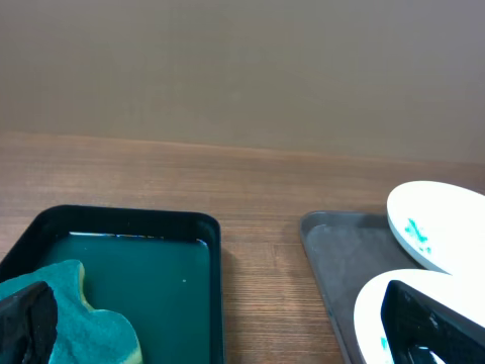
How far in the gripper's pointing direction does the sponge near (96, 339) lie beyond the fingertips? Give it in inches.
approx. 3.3 inches
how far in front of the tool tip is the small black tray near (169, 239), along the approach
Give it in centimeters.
approx. 22.6 centimeters
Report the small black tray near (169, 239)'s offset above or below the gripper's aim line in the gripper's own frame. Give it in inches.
5.6 inches down
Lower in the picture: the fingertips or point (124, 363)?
point (124, 363)
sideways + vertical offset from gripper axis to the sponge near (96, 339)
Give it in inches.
3.3 inches left; 4.9 inches down
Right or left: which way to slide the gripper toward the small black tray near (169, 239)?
left
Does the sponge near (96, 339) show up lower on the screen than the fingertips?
yes
